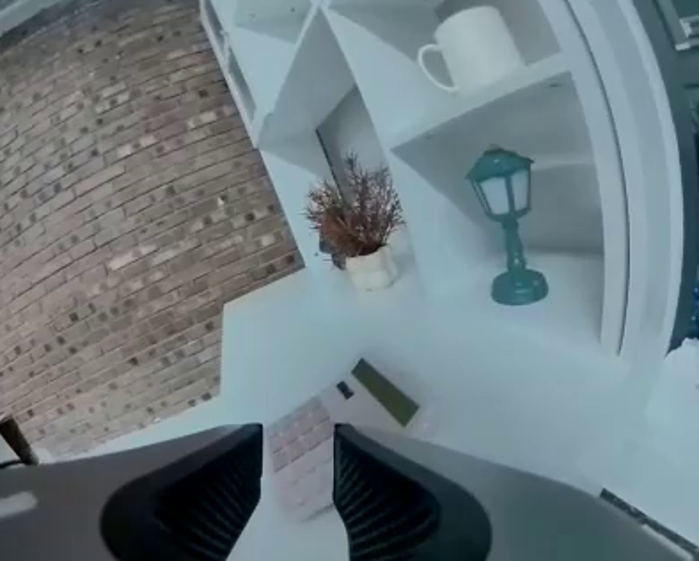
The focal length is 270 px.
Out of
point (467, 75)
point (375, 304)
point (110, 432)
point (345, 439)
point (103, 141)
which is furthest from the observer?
point (110, 432)

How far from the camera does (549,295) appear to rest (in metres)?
0.317

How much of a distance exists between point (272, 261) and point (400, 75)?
0.918 metres

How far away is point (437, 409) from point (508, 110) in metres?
0.327

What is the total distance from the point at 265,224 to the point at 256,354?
0.781 meters

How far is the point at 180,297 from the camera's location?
38.92 inches

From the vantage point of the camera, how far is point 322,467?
0.187 meters

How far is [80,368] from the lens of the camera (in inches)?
31.29

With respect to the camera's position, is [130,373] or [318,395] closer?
[318,395]

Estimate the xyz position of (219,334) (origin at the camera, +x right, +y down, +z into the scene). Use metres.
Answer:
(-0.575, 0.240, 1.081)

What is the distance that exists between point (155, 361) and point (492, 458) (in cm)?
126.4

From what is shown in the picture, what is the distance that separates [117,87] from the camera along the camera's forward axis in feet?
2.468

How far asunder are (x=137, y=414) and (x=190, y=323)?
0.546 m

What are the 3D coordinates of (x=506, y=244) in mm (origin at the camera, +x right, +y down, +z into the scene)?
(205, -48, 335)

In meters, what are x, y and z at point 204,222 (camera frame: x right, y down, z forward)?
(-0.593, -0.250, 1.004)

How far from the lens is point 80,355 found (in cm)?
79.4

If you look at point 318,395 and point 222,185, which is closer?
point 318,395

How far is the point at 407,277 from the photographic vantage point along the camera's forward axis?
0.576 m

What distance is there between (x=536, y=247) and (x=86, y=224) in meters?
1.449

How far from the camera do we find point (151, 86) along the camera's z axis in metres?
0.820

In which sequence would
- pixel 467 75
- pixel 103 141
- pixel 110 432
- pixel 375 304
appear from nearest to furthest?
pixel 467 75 < pixel 375 304 < pixel 103 141 < pixel 110 432

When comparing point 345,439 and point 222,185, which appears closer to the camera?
point 345,439

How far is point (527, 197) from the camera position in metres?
0.292
